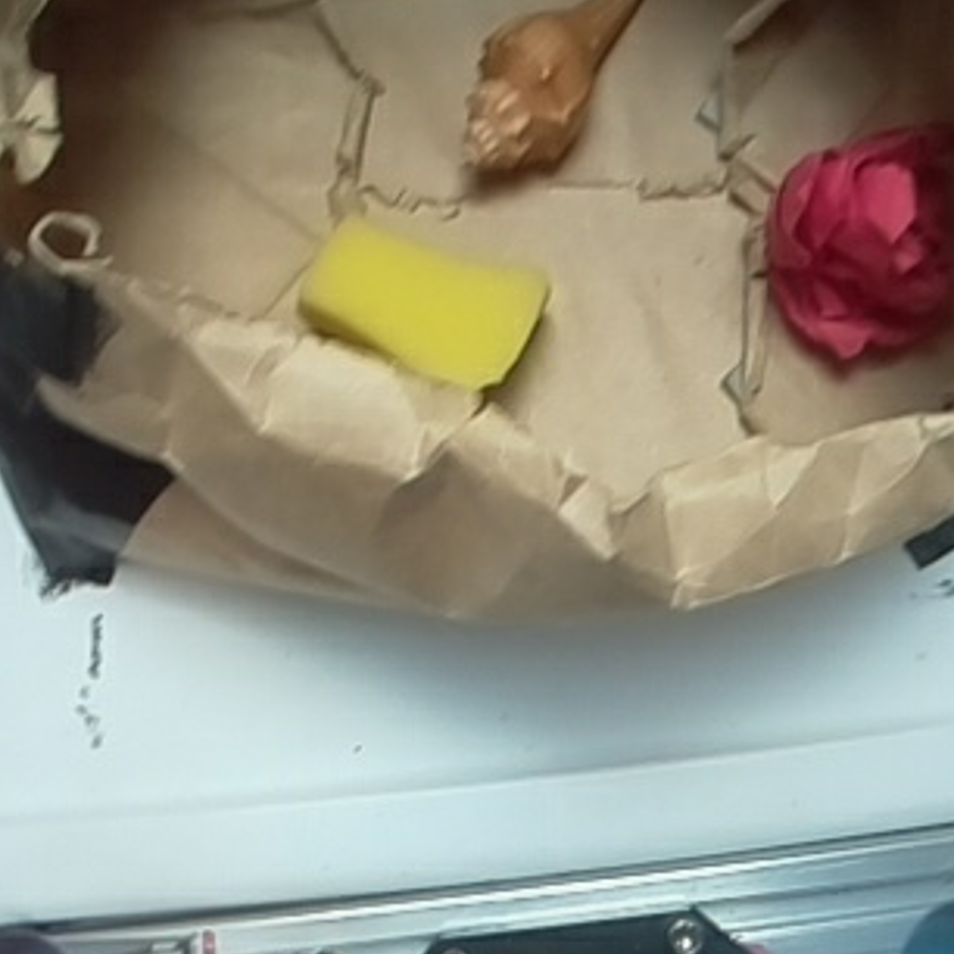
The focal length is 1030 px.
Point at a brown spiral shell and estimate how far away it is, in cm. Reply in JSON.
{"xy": [556, 73], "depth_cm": 26.8}
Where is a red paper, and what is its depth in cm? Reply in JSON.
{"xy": [874, 241], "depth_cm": 23.9}
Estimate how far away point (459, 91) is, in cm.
29.3
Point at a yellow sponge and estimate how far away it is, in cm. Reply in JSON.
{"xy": [419, 307], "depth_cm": 25.7}
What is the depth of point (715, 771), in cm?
28.4
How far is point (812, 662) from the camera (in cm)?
28.5
